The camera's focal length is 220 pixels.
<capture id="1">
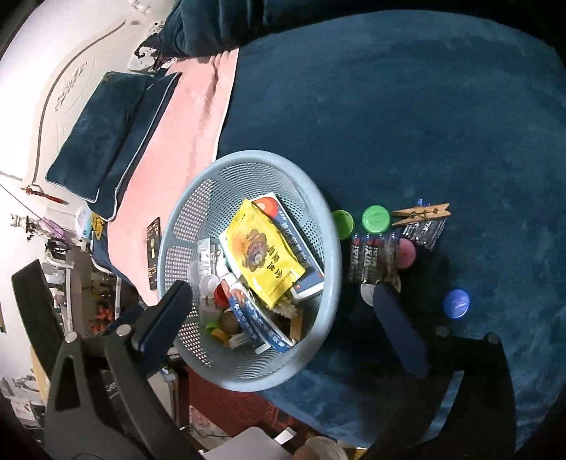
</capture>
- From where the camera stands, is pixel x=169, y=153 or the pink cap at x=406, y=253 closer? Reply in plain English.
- Of the two, pixel x=169, y=153 and the pink cap at x=406, y=253, the one nearest the camera is the pink cap at x=406, y=253.
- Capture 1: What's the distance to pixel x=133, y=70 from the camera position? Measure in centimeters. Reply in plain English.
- The z-distance from the camera to pixel x=133, y=70 is 75.7 cm.
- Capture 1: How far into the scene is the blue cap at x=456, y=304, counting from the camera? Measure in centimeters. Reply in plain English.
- The range from the camera to the blue cap at x=456, y=304 is 13.5 cm.
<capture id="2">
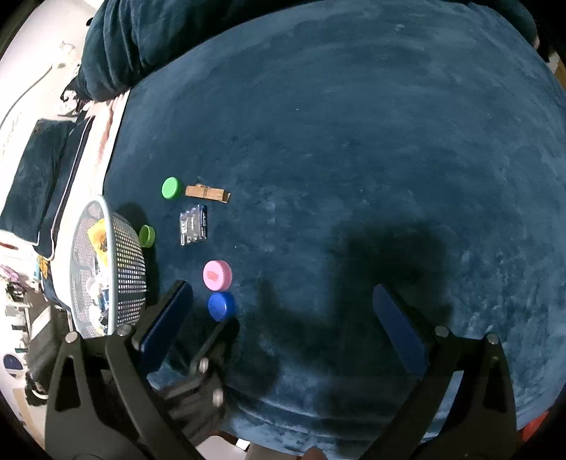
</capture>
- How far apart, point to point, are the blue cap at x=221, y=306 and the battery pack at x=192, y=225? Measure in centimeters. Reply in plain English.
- The straight-line distance between the blue cap at x=221, y=306 and the battery pack at x=192, y=225 is 10.0 cm.
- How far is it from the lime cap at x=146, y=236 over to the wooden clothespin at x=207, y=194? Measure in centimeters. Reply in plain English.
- The segment joining the lime cap at x=146, y=236 and the wooden clothespin at x=207, y=194 has a length of 12.3 cm.
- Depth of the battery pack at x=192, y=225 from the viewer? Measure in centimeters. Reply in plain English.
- Relative to the camera, the battery pack at x=192, y=225 sits at a depth of 23.7 cm.
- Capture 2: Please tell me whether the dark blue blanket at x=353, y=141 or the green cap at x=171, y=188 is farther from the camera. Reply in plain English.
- Of the dark blue blanket at x=353, y=141 and the green cap at x=171, y=188, the camera is farther from the green cap.
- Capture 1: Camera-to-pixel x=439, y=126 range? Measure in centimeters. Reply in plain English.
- Seen from the camera, pixel x=439, y=126 lies at a depth of 18.0 cm.
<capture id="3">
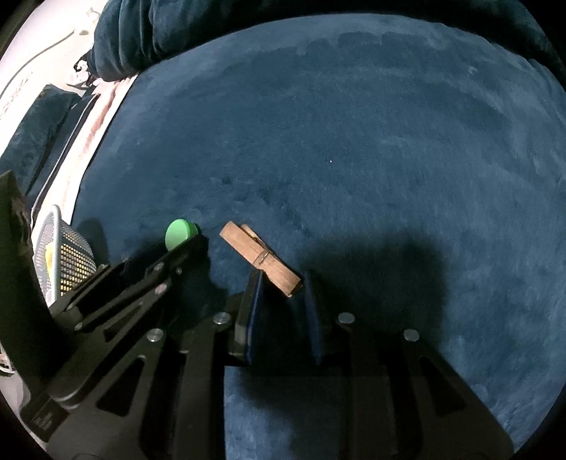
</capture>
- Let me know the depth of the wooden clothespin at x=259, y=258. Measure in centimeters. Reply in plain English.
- The depth of the wooden clothespin at x=259, y=258 is 13.2 cm.
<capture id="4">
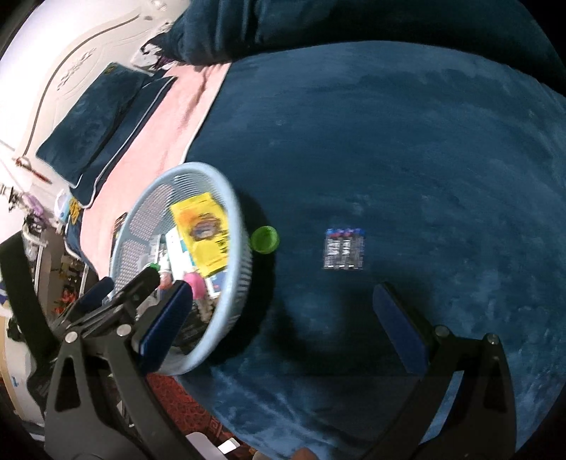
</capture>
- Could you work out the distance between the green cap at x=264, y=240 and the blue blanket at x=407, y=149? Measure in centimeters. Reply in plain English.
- Going straight from the green cap at x=264, y=240 to the blue blanket at x=407, y=149 covers 20.0 cm.
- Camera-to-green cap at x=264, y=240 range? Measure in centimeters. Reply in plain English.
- The camera sees the green cap at x=264, y=240 at a depth of 24.4 cm.
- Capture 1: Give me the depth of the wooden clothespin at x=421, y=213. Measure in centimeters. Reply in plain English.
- The estimated depth of the wooden clothespin at x=421, y=213 from the camera is 17.1 cm.
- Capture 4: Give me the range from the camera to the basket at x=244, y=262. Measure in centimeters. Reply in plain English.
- The camera sees the basket at x=244, y=262 at a depth of 17.9 cm.
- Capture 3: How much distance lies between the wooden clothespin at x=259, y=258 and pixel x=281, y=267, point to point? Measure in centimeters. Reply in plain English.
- The wooden clothespin at x=259, y=258 and pixel x=281, y=267 are 1.5 cm apart.
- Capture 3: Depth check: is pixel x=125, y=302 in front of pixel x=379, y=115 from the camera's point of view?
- Yes.
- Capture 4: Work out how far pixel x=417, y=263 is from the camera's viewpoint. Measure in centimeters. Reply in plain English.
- From where the picture was taken, pixel x=417, y=263 is about 17.1 cm away.
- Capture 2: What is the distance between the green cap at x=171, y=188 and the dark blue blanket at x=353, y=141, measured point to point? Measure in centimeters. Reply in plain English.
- The estimated distance from the dark blue blanket at x=353, y=141 to the green cap at x=171, y=188 is 22.3 cm.
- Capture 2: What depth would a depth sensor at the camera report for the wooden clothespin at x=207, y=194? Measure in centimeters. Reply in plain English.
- By my estimate, the wooden clothespin at x=207, y=194 is 23.1 cm from the camera.
